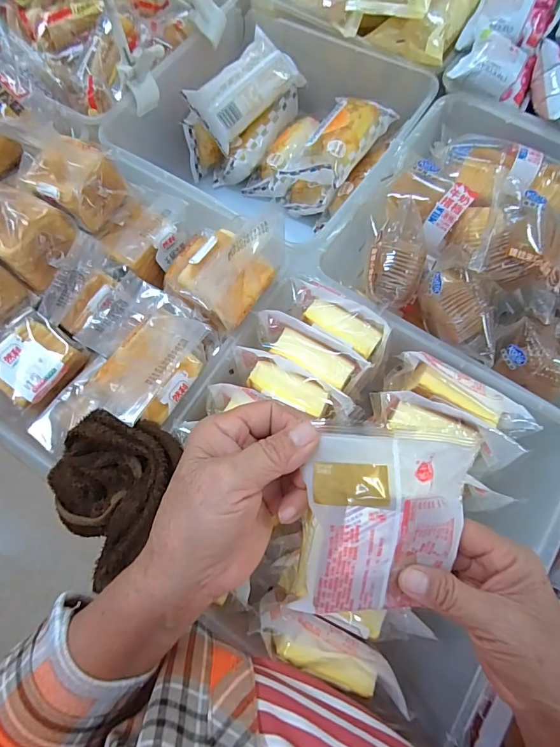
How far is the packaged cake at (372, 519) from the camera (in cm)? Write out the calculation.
Opposite edges: (381, 427), (381, 609)
True size ≈ 10.5 cm
Size in the image = 609 − 427 = 182 px
Focal length ≈ 410 px
Distance from the camera = focal length × true size ÷ size in the image = 410 × 10.5 ÷ 182 = 23.7 cm
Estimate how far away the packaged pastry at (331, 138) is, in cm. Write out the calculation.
Opposite edges: (278, 176), (397, 115)
True size ≈ 15.4 cm
Size in the image = √((397 − 278)² + (176 − 115)²) = 134 px
Distance from the camera = focal length × true size ÷ size in the image = 410 × 15.4 ÷ 134 = 47.1 cm
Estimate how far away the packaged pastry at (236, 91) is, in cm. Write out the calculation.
Opposite edges: (205, 125), (287, 54)
True size ≈ 12.8 cm
Size in the image = √((287 − 205)² + (125 − 54)²) = 108 px
Distance from the camera = focal length × true size ÷ size in the image = 410 × 12.8 ÷ 108 = 48.6 cm
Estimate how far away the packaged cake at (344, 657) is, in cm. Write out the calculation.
Opposite edges: (263, 598), (410, 719)
True size ≈ 13.1 cm
Size in the image = √((410 − 263)² + (719 − 598)²) = 190 px
Distance from the camera = focal length × true size ÷ size in the image = 410 × 13.1 ÷ 190 = 28.3 cm
